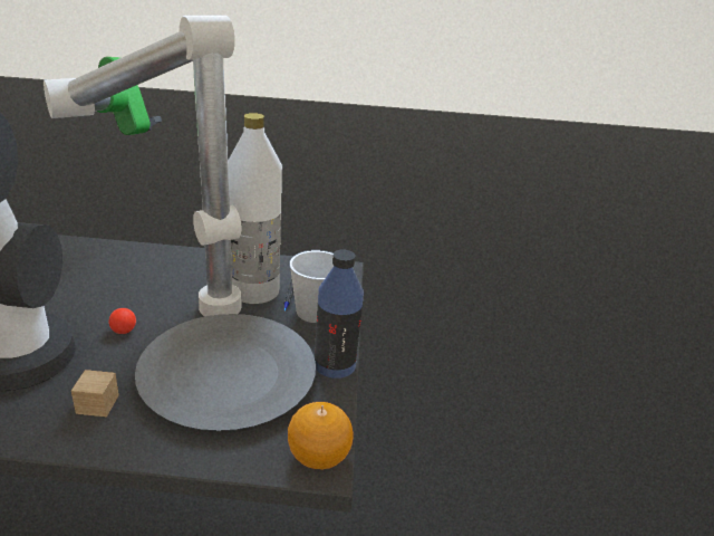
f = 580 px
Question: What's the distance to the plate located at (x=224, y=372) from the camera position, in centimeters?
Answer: About 82.3 cm

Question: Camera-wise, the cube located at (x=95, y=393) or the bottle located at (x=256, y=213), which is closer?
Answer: The cube

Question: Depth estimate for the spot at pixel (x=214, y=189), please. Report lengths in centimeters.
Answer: About 83.9 cm

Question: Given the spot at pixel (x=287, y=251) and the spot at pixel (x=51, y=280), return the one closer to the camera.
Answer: The spot at pixel (x=51, y=280)

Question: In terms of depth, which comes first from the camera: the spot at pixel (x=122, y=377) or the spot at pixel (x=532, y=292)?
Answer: The spot at pixel (x=122, y=377)

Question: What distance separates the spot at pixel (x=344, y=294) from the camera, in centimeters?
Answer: About 77.7 cm

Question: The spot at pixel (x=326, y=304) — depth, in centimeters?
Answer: About 78.6 cm

